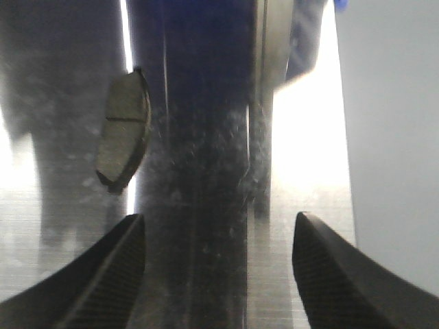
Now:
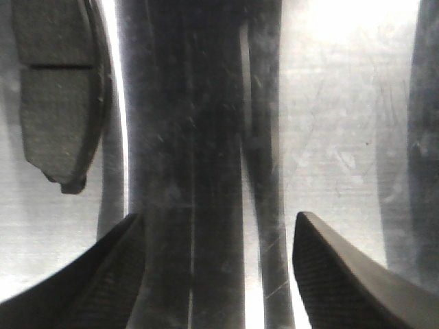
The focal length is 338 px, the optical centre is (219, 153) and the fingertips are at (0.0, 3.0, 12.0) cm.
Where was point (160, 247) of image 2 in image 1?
[162, 232]
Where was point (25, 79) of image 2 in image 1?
[106, 125]
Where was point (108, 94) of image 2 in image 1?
[147, 138]
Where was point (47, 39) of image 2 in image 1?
[122, 106]
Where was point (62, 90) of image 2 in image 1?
[124, 131]
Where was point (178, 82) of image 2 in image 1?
[187, 133]
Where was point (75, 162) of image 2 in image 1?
[122, 169]
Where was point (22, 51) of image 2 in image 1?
[108, 111]
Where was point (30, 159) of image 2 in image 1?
[96, 167]
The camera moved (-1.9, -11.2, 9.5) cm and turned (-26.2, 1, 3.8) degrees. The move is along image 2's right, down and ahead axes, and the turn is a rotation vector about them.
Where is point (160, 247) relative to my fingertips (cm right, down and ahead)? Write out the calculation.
In image 1: (162, 232)
Lens distortion: small
Corrected for the turn = (162, 232) rotated by (26.2, -1, -3.8) degrees = (156, 79)
Disparity in y = 79 − 247 = -168 px
Pixels from centre = 79 − 153 = -74 px
Depth = (focal length × move down − pixels from centre × move ahead) / disparity = (338 × (-11.2) − (-74) × 9.5) / (-168) = (-3785.6 − (-703)) / (-168) = -3082.6 / (-168) = 18.3 cm
Right of the camera = (x − centre x) × depth / focal length = (160 − 219) × 18.3 / 338 = -3.2 cm
Down from the camera = (y − centre y) × depth / focal length = (247 − 153) × 18.3 / 338 = 5.1 cm
Offset = (right, down, depth) − fingertips = (-3.2, 5.1, 18.3) − (0.0, 3.0, 12.0) = (-3.2, 2.1, 6.3) cm
Between the fingers? no
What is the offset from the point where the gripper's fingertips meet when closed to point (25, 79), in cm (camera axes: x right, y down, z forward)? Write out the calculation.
In image 1: (106, 125)
Lens distortion: small
Corrected for the turn = (106, 125) rotated by (26.2, -1, -3.8) degrees = (73, -40)
Disparity in y = -40 − 79 = -119 px
Pixels from centre = -40 − 153 = -193 px
Depth = (focal length × move down − pixels from centre × move ahead) / disparity = (338 × (-11.2) − (-193) × 9.5) / (-119) = (-3785.6 − (-1833.5)) / (-119) = -1952.1 / (-119) = 16.4 cm
Right of the camera = (x − centre x) × depth / focal length = (25 − 219) × 16.4 / 338 = -9.4 cm
Down from the camera = (y − centre y) × depth / focal length = (79 − 153) × 16.4 / 338 = -3.6 cm
Offset = (right, down, depth) − fingertips = (-9.4, -3.6, 16.4) − (0.0, 3.0, 12.0) = (-9.4, -6.6, 4.4) cm
Between the fingers? no
